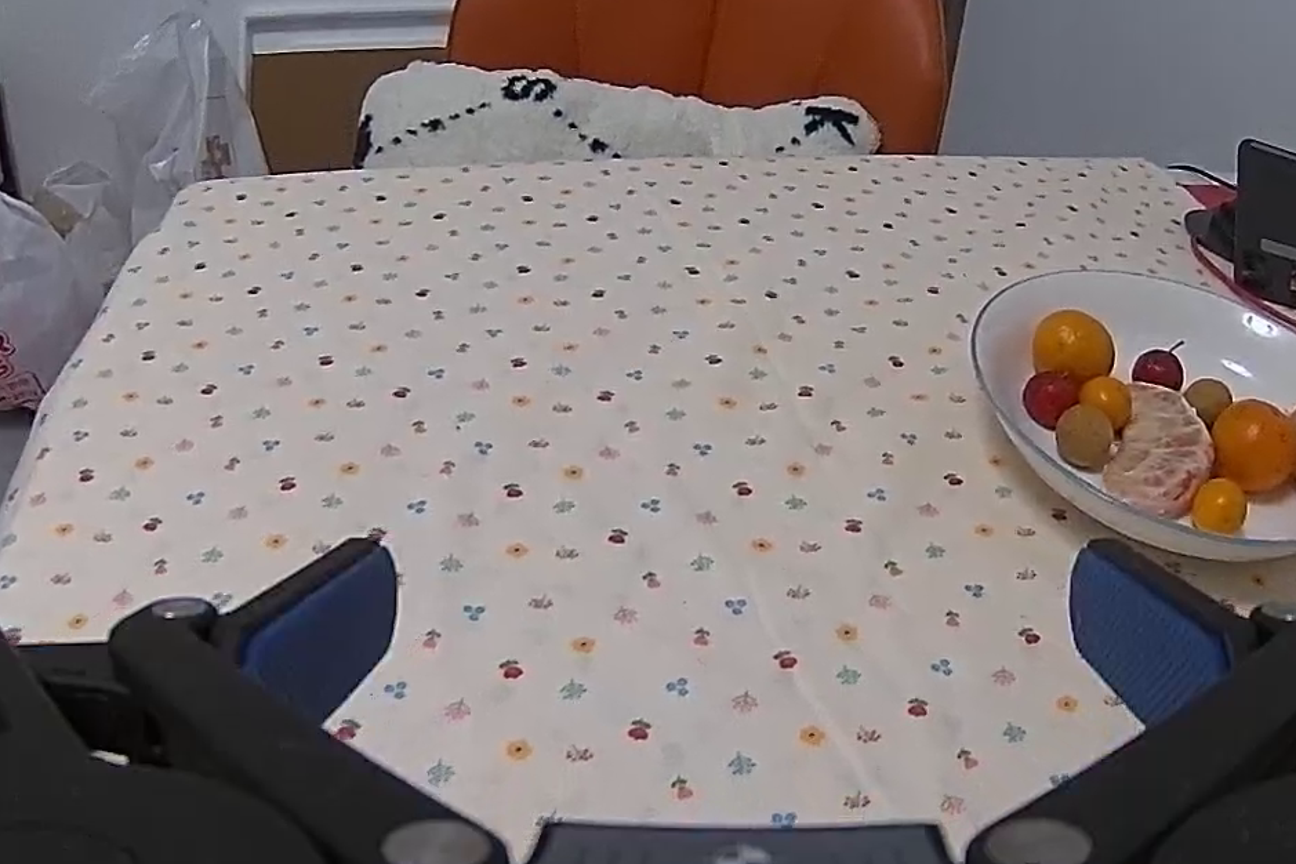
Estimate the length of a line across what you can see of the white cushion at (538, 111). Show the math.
Physical size ≈ 45.3 cm
Edge pixels: (361, 116), (859, 104)
Size in pixels = sqrt((859 - 361)^2 + (116 - 104)^2) = 498 px
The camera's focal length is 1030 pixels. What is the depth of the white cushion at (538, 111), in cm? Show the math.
Distance = focal length * physical size / size in pixels = 1030 * 45.3 / 498 = 93.7 cm
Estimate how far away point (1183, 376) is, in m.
0.479
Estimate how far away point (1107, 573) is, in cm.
12.4
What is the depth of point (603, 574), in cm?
34.7
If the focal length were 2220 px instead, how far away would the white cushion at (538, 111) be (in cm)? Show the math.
Distance = focal length * physical size / size in pixels = 2220 * 45.3 / 498 = 201.9 cm
